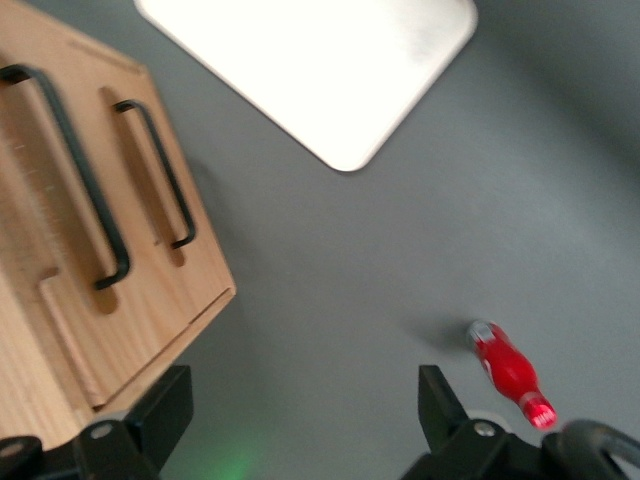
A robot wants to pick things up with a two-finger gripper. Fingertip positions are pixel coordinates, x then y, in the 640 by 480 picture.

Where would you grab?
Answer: [[497, 409], [565, 392]]

